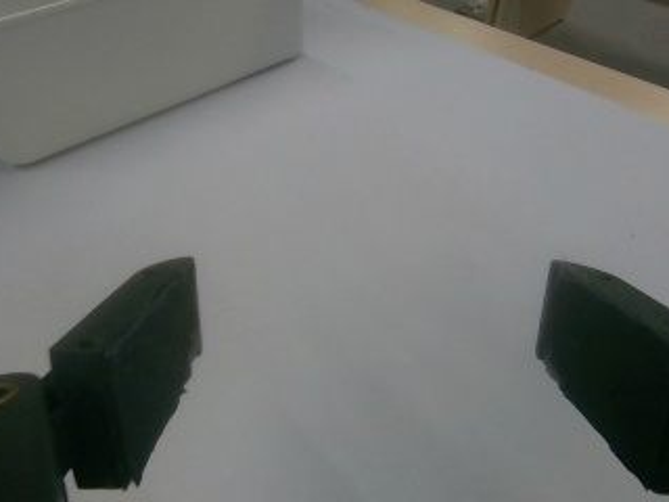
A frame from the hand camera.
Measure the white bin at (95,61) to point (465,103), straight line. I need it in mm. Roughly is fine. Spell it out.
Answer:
Two hundred seventy-two millimetres.
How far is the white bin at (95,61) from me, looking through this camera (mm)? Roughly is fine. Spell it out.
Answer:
Three hundred two millimetres.
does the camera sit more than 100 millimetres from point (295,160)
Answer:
Yes.
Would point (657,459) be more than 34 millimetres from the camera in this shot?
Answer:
Yes.
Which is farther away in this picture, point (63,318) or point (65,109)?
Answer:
Point (65,109).
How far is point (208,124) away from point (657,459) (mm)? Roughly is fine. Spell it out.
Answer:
Three hundred thirty-nine millimetres.
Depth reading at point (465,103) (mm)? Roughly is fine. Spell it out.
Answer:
Three hundred sixty-two millimetres.
